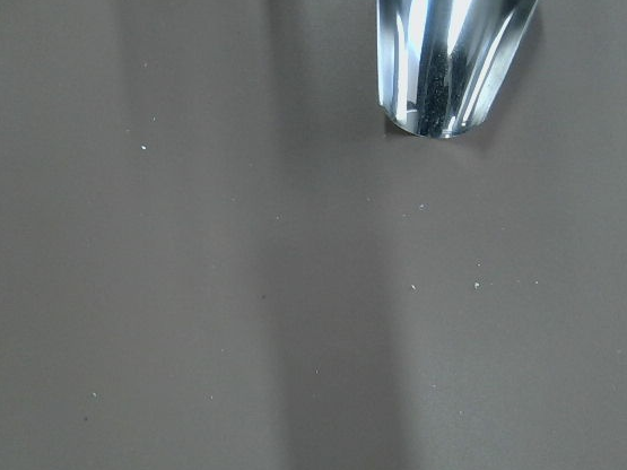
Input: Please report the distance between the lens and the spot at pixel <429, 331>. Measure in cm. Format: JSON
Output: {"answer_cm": 35.6}
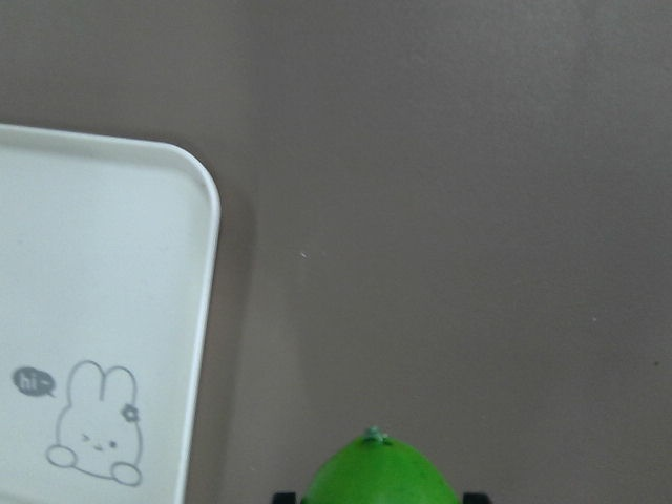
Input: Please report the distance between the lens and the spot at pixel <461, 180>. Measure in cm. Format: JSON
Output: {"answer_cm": 23.7}
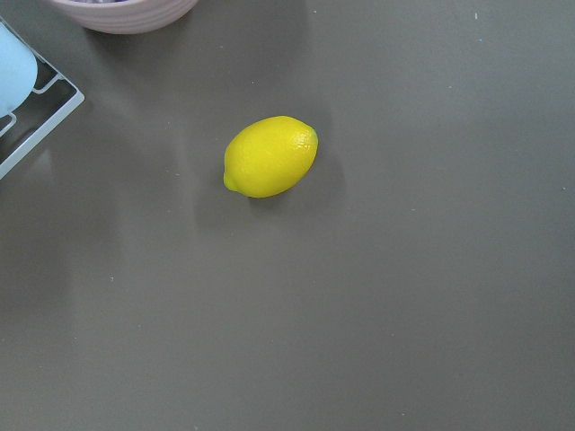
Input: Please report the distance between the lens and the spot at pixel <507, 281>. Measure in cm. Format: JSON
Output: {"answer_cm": 39.7}
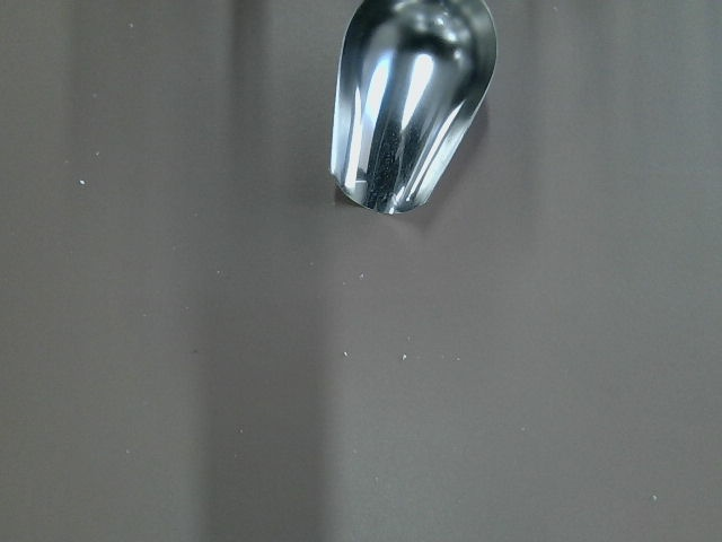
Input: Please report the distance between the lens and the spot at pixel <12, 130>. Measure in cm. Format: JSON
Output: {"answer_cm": 38.0}
